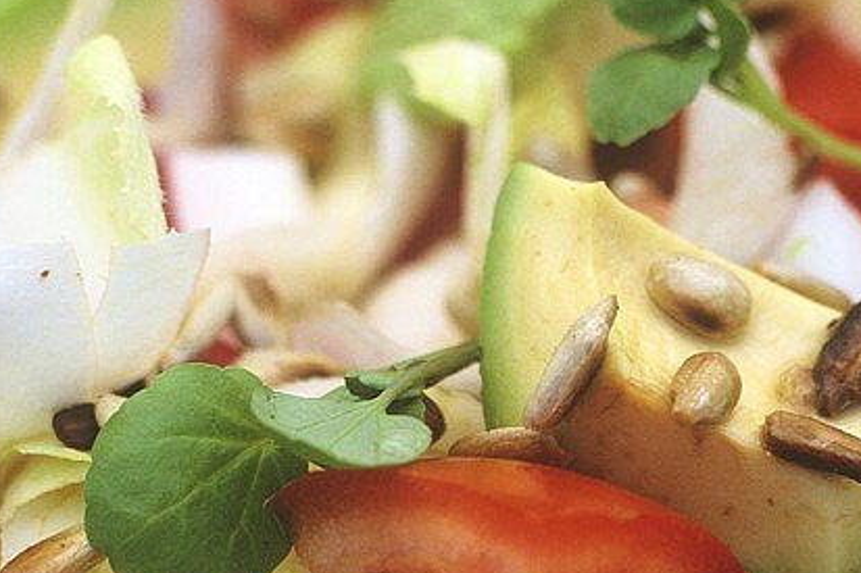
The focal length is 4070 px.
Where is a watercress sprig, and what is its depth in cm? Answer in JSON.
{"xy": [238, 465], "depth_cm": 30.1}
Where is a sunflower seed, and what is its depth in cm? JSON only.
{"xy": [830, 451], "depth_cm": 30.2}
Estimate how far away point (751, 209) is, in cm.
34.5
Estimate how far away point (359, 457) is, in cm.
29.7
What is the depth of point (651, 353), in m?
0.310
